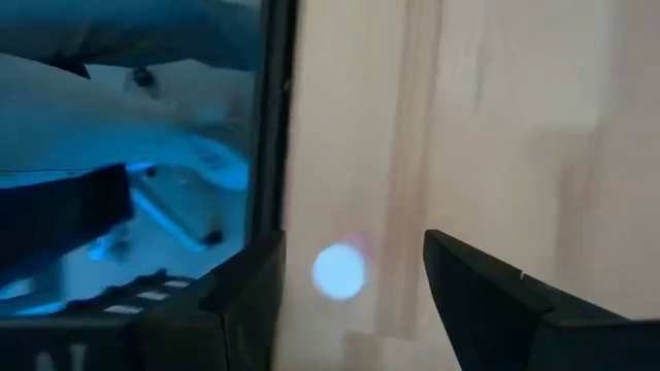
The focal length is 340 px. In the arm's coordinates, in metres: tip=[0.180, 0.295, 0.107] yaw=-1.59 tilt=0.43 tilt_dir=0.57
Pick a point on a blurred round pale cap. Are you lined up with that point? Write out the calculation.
Blurred round pale cap: pixel (338, 272)
Where the gripper would land: (390, 210)
Gap right in the image ≈ -0.021 m
Gap up in the image ≈ -0.026 m
Image right, in the arm's axes = (cos(yaw), sin(yaw)) = (cos(-1.59), sin(-1.59)) = (-0.019, -1.000)
Image up, in the arm's axes = (-sin(yaw), cos(yaw)) = (1.000, -0.019)
Move = gap right * image right + gap up * image up = -0.021 * (-0.019, -1.000) + (-0.026) * (1.000, -0.019) = (-0.026, 0.021) m
Goal = tip + move = (0.180, 0.295) + (-0.026, 0.021) = (0.154, 0.316) m
Distance to move = sqrt((-0.026)^2 + 0.021^2) = 0.033 m
Lined up (within 0.02 m)? 0.033 >= 0.02, so no
